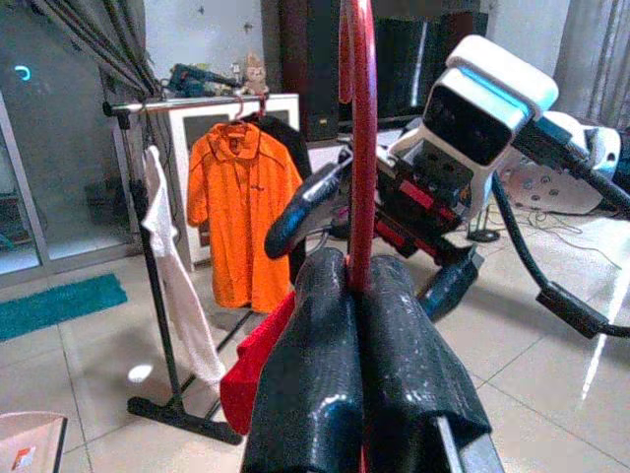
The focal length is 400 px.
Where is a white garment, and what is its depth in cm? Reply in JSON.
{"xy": [187, 315], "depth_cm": 99.1}
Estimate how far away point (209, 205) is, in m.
1.300
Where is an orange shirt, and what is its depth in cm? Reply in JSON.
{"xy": [241, 186], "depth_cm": 130.5}
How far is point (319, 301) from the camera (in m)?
0.073
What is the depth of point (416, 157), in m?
0.216
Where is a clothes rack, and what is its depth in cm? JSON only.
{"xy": [171, 414], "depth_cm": 110.4}
